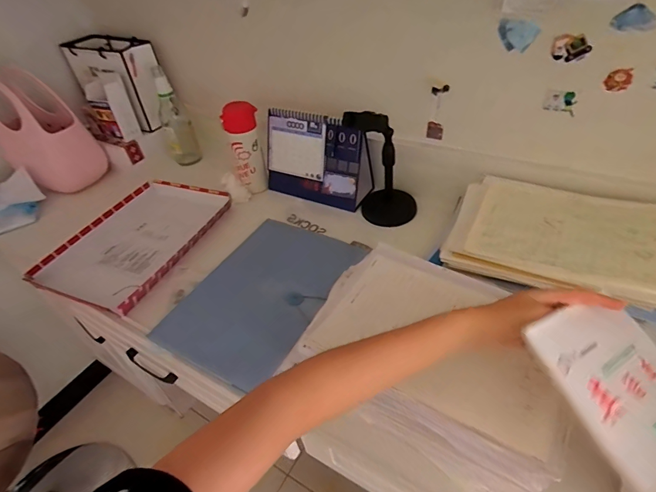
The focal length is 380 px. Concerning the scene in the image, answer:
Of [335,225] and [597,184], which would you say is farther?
[335,225]

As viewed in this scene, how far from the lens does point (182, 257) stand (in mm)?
733

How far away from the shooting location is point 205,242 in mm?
765

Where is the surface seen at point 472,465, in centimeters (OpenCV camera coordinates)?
(15.1, 23.0, 39.8)

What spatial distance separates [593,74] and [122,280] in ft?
2.718

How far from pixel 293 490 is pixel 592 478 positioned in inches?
34.85

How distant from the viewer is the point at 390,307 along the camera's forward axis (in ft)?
1.675

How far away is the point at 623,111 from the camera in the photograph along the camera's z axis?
0.547 meters

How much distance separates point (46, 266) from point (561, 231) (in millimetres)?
889

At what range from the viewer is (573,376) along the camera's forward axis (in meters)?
0.335

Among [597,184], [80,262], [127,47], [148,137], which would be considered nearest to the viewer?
[597,184]

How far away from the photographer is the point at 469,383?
0.376m

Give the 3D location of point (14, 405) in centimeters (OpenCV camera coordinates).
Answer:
(-64.9, 33.0, 78.9)

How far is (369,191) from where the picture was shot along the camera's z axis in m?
0.832

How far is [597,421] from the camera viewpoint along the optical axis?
32.0 centimetres

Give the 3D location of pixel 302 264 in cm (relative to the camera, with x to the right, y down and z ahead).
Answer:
(-5.0, 3.6, 74.0)

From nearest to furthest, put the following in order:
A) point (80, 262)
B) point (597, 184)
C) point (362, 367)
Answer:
point (362, 367)
point (597, 184)
point (80, 262)

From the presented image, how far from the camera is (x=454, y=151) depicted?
71.9 centimetres

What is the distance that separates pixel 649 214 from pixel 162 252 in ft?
2.697

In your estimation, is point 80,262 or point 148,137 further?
point 148,137

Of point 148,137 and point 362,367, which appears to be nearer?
point 362,367

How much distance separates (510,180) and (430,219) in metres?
0.156

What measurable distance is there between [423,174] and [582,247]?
309 millimetres
